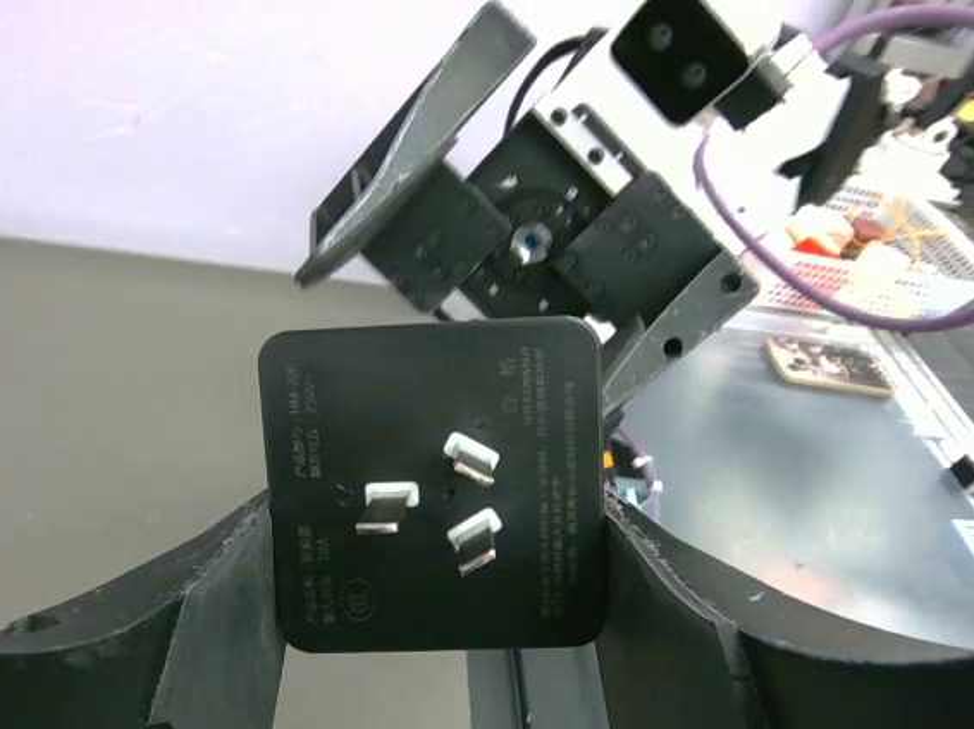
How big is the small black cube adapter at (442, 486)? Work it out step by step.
True span ≈ 5.8 cm
Endpoints: (271, 494), (601, 480)
Span in pixels = √((601 - 271)² + (494 - 480)²) = 330 px
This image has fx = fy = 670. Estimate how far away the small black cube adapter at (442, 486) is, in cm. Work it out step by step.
Distance from the camera = focal length · true span / span in pixels = 670 · 5.8 / 330 = 11.8 cm
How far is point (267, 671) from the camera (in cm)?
11.9
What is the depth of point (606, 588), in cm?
12.2
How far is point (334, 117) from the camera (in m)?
0.704
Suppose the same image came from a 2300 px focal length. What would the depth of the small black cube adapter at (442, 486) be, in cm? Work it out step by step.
Distance from the camera = focal length · true span / span in pixels = 2300 · 5.8 / 330 = 40.4 cm
